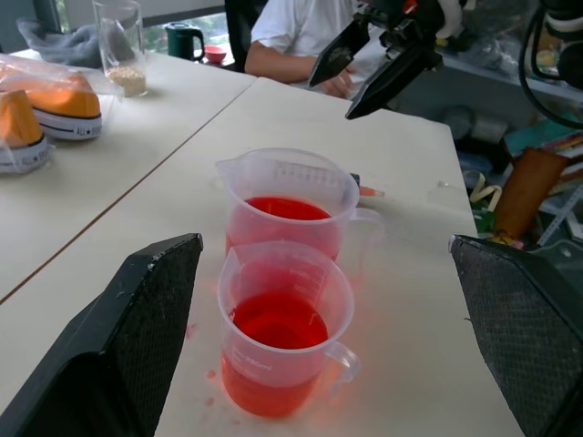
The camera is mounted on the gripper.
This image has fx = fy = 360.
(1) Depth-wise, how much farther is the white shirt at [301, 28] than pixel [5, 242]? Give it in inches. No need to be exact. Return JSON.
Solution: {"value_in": 24}
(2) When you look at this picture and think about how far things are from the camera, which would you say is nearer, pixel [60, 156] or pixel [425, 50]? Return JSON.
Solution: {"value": "pixel [425, 50]"}
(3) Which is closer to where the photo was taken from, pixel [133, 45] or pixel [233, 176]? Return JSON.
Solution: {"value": "pixel [233, 176]"}
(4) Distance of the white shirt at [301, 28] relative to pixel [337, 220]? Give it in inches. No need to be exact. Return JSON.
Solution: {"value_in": 33}
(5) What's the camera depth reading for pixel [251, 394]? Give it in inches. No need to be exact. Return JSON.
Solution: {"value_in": 8}
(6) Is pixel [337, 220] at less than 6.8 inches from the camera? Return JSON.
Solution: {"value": false}
